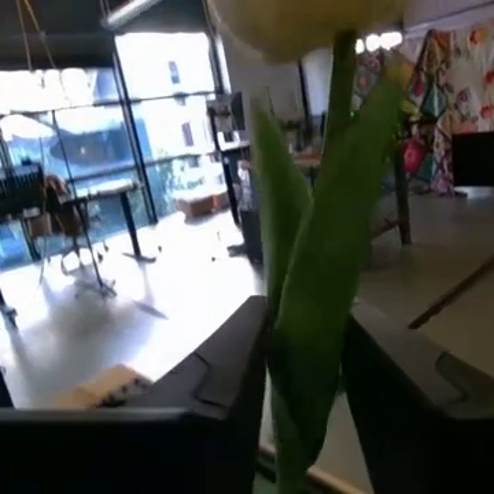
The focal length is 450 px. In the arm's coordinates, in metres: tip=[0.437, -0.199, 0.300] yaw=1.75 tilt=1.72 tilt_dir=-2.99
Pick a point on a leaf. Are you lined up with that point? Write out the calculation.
Leaf: pixel (319, 292)
Going straight down, the gripper lands at: (312, 319)
Gap right in the image ≈ 0.002 m
Gap up in the image ≈ -0.015 m, after correcting for the viewing angle (in raw pixels, the point is above the landing spot)
Image right, in the arm's axes = (cos(yaw), sin(yaw)) = (cos(1.75), sin(1.75)) = (-0.178, 0.984)
Image up, in the arm's axes = (-sin(yaw), cos(yaw)) = (-0.984, -0.178)
Move = gap right × image right + gap up × image up = 0.002 × (-0.178, 0.984) + (-0.015) × (-0.984, -0.178) = (0.014, 0.005) m
New position = tip + move = (0.437, -0.199) + (0.014, 0.005) = (0.451, -0.194) m
Distance to move = √(0.014² + 0.005²) = 0.015 m
Lined up (within 0.02 m)? 0.015 < 0.02, so yes
